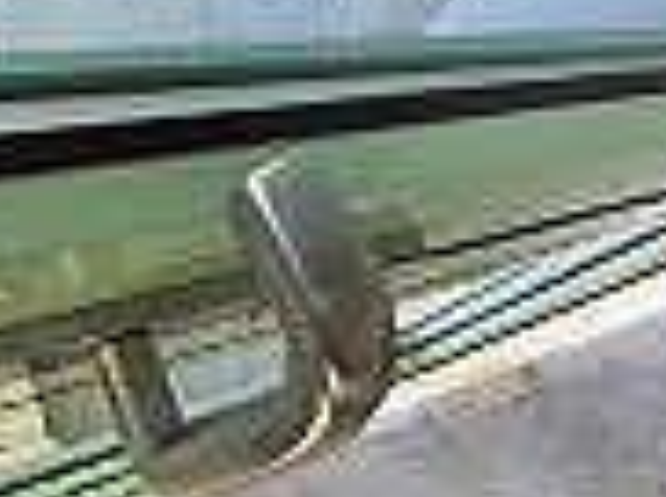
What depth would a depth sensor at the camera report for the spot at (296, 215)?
14.1 cm

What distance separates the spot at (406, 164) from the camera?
25.7 cm

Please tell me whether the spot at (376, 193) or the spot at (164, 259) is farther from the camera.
the spot at (376, 193)

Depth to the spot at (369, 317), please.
13.9 cm

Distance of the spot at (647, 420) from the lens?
124.8 cm

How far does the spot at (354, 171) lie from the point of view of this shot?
24.0 cm

